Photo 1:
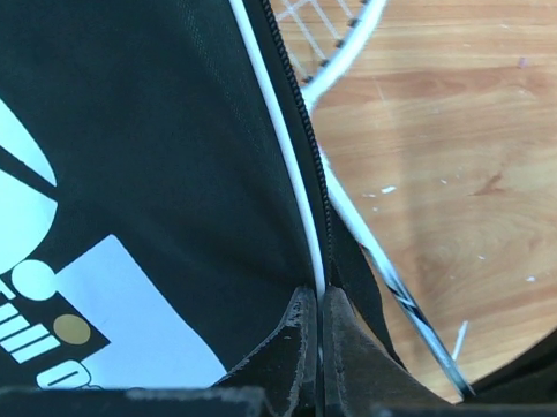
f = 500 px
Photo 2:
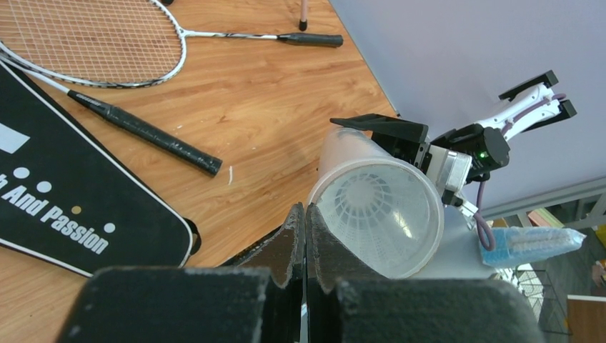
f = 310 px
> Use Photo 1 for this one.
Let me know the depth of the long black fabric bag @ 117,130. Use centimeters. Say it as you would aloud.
Nineteen centimetres
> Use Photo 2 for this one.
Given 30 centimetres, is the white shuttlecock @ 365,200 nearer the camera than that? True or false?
True
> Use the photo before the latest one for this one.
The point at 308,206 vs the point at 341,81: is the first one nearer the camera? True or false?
True
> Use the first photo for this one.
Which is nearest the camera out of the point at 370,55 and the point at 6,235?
The point at 6,235
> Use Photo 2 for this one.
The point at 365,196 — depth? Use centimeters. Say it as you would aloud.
Seventeen centimetres
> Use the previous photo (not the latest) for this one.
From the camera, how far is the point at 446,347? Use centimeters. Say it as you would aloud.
Twenty-eight centimetres
